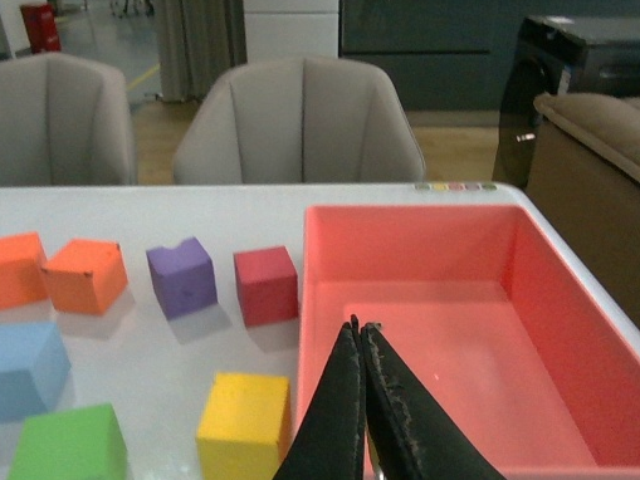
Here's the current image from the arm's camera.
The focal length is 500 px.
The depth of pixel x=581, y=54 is 167 cm.
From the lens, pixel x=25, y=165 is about 106 cm away.
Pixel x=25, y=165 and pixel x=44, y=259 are 61 cm apart.
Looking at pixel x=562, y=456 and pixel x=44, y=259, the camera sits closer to pixel x=562, y=456.
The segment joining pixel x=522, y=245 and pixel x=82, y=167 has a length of 87 cm.
